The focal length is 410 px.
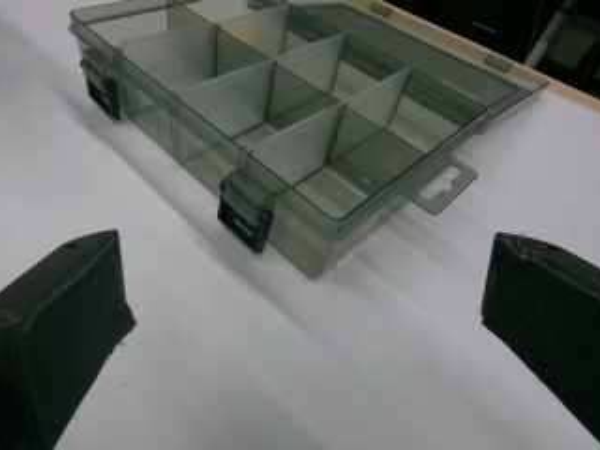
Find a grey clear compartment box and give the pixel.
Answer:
(285,104)

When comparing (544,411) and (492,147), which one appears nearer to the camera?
(544,411)

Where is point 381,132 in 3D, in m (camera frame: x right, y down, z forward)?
(0.037, -0.043, 0.193)

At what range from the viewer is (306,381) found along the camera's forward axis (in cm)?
14.9

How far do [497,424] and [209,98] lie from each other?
18.2 centimetres

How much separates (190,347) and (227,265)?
1.58 inches

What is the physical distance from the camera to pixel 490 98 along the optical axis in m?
0.311

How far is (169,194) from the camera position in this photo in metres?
0.196

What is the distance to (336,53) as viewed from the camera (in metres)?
0.256

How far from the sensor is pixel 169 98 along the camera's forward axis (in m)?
0.178

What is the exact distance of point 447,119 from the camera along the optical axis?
0.241 m

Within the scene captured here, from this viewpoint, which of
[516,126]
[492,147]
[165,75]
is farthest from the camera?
[516,126]

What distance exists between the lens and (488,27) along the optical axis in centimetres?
183.4

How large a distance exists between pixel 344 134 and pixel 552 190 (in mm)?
138

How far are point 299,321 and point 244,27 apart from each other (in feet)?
0.614

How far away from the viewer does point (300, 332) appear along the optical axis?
161 mm

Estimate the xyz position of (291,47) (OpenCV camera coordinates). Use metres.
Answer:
(-0.006, -0.126, 0.288)

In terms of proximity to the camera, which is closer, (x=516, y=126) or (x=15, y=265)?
(x=15, y=265)
